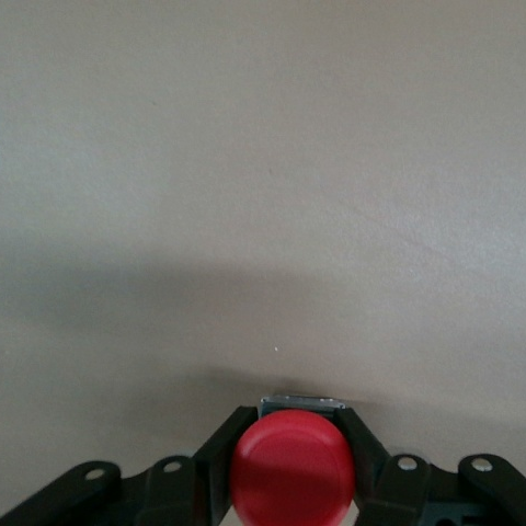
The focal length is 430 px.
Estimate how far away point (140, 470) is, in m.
0.197
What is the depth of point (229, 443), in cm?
13.5
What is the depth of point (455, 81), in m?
0.200
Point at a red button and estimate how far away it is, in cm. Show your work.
Position in the image: (292, 471)
Opposite edges: (231, 467), (353, 467)
Size in the image = 353 - 231 = 122 px
Actual size ≈ 3.7 cm
Depth = focal length * actual size / size in the image = 430 * 3.7 / 122 = 13.0 cm
